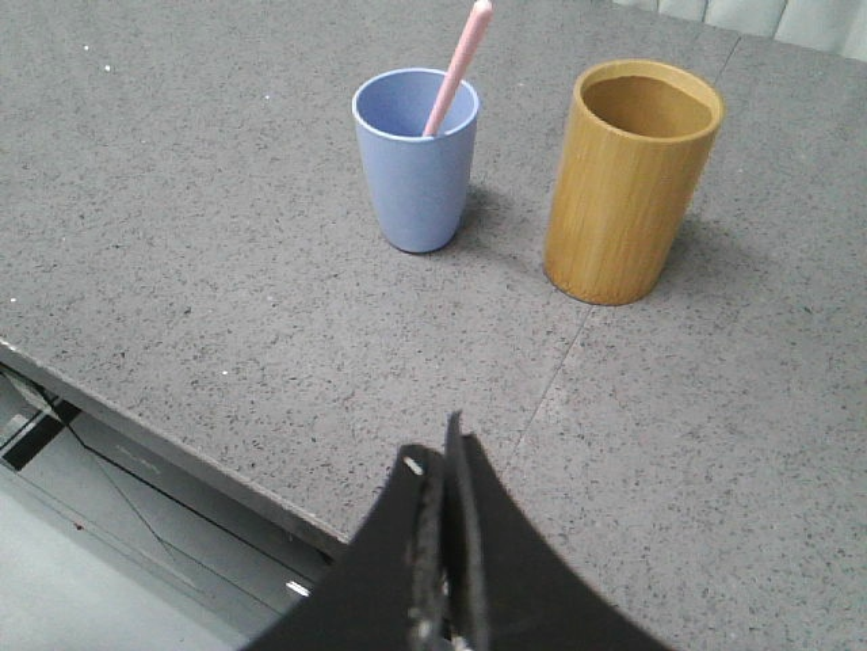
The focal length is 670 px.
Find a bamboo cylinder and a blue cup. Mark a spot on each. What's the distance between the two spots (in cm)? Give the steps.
Bamboo cylinder: pixel (640, 172), depth ≈ 35.8 cm
Blue cup: pixel (416, 175), depth ≈ 40.8 cm
Difference across the image ≈ 12.1 cm
Depth difference = 40.8 − 35.8 = 5.0 cm
Total distance = √(difference across the image² + depth difference²) = √(12.1² + 5.0²) = 13.1 cm
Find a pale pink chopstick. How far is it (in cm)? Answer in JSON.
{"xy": [453, 82], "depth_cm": 34.2}
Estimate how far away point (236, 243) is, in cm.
48.5
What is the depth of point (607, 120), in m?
0.418
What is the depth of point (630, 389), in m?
0.400
